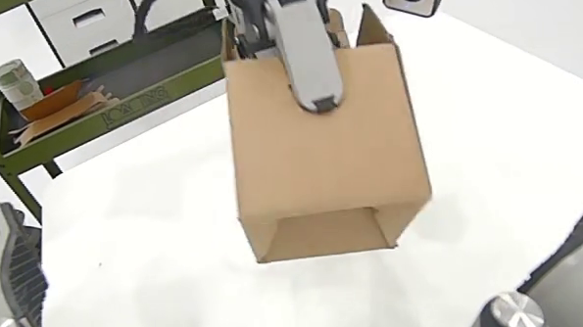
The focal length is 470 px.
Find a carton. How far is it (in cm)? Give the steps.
Position in the image: (341, 181)
Edges: (233, 154), (414, 120)
Size in pixels = sqrt((414 - 233)^2 + (154 - 120)^2) = 184 px
Real size: about 8.2 cm
Distance = focal length * real size / size in pixels = 470 * 8.2 / 184 = 20.9 cm
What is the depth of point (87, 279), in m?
0.474
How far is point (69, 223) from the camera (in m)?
0.543
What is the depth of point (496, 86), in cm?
49.6
